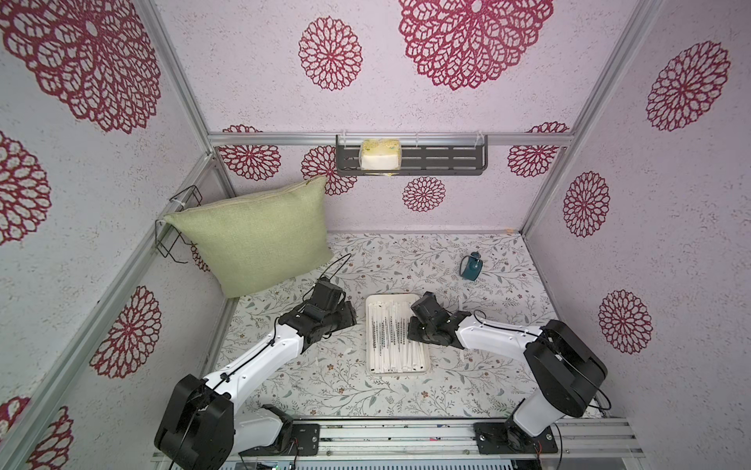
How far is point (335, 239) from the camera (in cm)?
122.1
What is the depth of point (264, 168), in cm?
105.0
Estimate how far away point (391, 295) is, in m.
1.048
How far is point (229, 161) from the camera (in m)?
1.022
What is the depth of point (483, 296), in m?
1.043
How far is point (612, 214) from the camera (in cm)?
83.6
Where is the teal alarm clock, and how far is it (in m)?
(474, 263), 1.023 m
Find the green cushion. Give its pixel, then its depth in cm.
(279, 234), 83.4 cm
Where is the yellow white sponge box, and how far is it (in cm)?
(381, 157), 92.1 cm
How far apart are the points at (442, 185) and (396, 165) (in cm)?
29.1
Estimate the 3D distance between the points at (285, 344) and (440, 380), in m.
0.516
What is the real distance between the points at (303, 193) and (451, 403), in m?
0.730
